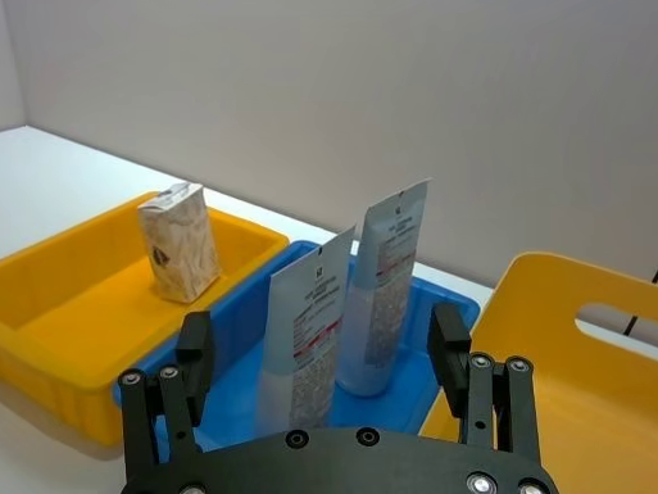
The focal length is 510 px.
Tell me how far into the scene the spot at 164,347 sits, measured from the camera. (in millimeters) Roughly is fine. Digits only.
321
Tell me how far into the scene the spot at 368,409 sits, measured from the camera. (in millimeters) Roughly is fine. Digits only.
378
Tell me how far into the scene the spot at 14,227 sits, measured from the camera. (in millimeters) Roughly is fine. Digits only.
560
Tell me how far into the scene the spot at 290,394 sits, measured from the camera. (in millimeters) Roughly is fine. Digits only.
267
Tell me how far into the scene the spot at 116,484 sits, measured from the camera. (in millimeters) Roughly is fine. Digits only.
308
